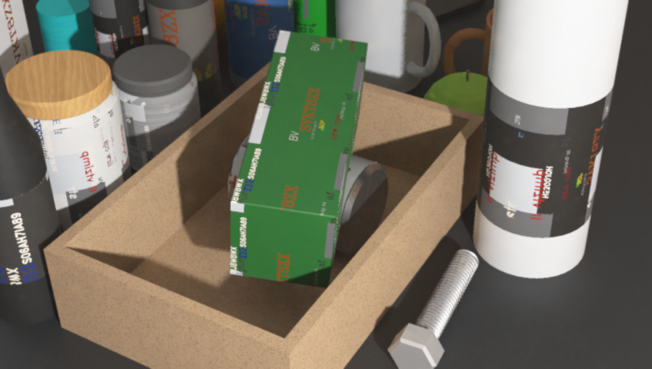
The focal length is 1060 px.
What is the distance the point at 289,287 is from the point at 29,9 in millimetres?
550

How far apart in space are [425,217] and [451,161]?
0.050 meters

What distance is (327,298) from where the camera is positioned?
2.249 feet

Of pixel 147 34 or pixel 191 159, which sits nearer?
pixel 191 159

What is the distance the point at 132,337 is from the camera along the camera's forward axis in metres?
0.731

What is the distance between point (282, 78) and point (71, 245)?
7.68 inches

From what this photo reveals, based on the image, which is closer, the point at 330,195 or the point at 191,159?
the point at 330,195

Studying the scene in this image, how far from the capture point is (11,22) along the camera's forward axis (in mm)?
846

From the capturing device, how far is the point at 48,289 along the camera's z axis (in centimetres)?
76.7

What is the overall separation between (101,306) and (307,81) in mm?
221

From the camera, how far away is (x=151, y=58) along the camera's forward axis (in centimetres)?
89.3

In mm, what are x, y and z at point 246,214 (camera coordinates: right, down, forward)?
(-53, 20, 700)

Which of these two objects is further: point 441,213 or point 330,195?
point 441,213

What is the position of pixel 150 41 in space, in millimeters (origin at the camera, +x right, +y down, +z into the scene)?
(-163, -132, 979)

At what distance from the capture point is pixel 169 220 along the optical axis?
0.842 m

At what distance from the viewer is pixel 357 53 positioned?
81.0cm

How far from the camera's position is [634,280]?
31.68 inches
